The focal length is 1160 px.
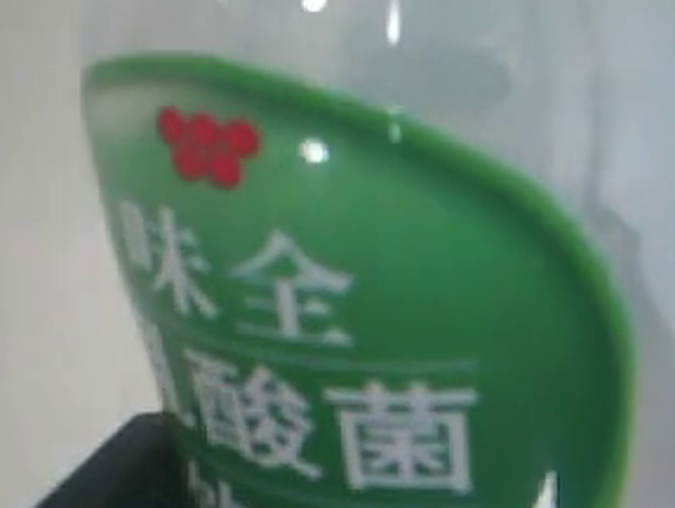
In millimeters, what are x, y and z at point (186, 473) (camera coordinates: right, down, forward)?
(-13, 20, 109)

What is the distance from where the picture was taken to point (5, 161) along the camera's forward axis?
0.686ft

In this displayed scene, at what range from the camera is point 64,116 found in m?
0.213

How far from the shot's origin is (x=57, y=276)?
0.721 feet

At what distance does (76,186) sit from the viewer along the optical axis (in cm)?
21.8

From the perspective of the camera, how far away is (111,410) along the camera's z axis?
23.3 cm

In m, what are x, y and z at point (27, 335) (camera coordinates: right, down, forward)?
(-0.056, 0.014, 0.219)

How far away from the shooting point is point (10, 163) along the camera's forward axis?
0.687 feet

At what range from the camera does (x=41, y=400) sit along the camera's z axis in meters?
0.224

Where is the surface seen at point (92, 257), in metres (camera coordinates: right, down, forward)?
(-0.045, 0.000, 0.223)

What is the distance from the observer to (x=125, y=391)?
233 mm

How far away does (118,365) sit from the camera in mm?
231
